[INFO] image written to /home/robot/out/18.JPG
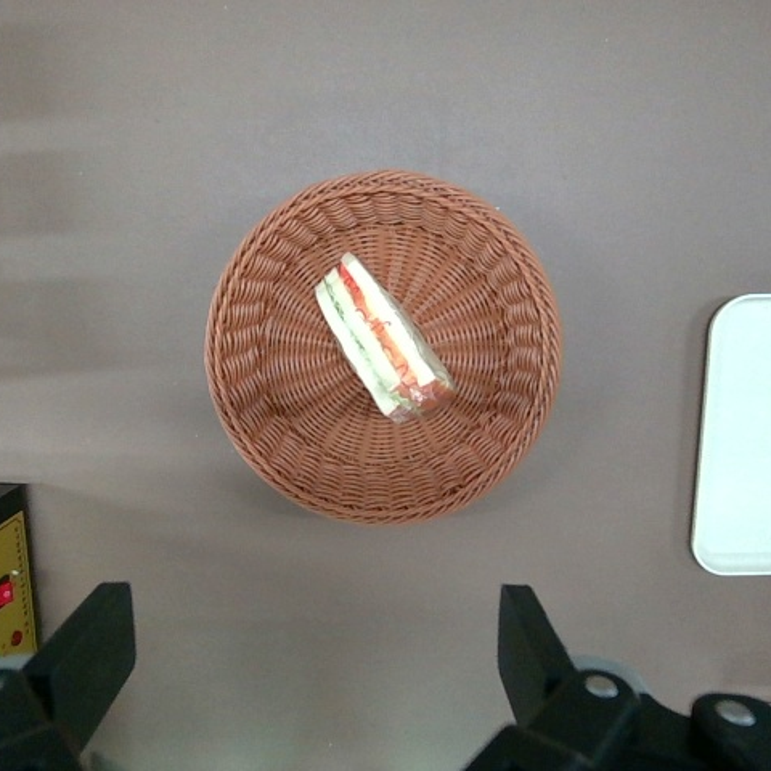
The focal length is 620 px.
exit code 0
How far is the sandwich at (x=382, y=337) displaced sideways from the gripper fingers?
right by 2.6 cm
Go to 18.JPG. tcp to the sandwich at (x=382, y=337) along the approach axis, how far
31.4 cm
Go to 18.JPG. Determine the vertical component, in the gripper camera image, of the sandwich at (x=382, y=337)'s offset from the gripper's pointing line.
up by 4.3 cm
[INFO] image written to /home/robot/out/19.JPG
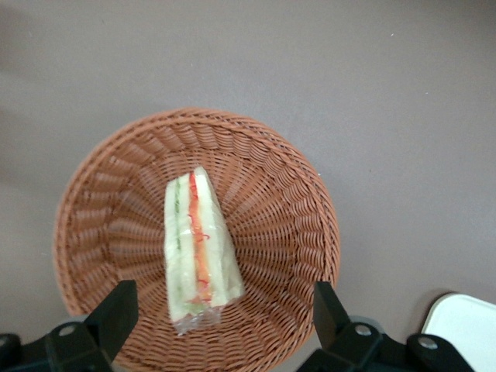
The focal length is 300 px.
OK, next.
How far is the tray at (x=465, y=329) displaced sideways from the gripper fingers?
right by 28.0 cm
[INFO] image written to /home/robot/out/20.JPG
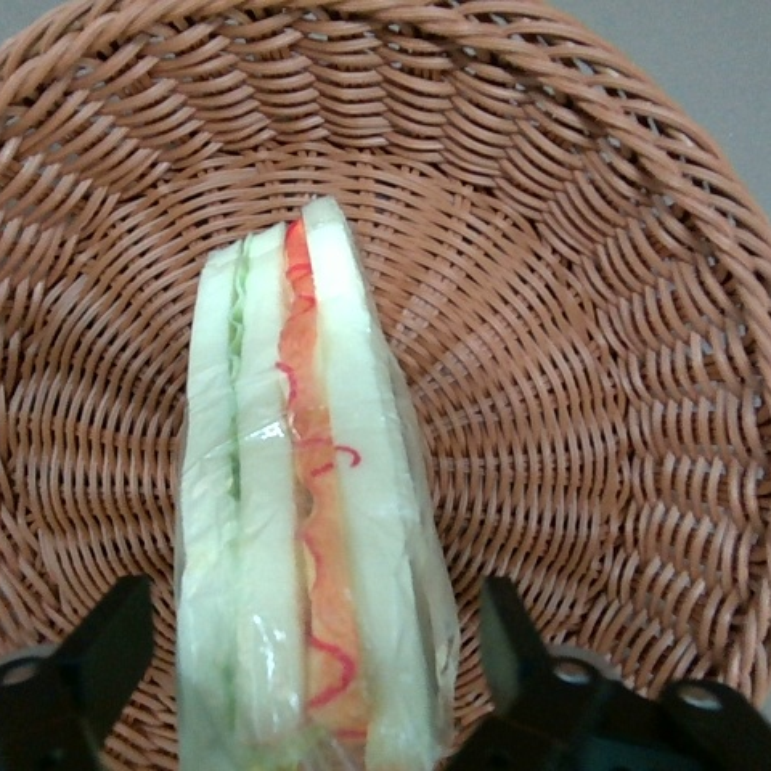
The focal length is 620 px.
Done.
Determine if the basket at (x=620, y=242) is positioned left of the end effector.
no
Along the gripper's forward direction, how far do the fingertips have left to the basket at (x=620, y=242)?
3.4 cm
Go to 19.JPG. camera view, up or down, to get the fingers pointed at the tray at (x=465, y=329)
down
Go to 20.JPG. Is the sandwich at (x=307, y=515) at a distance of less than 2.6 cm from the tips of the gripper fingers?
no
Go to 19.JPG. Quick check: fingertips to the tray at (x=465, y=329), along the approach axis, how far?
18.4 cm
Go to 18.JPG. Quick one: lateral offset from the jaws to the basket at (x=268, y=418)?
left by 7.4 cm
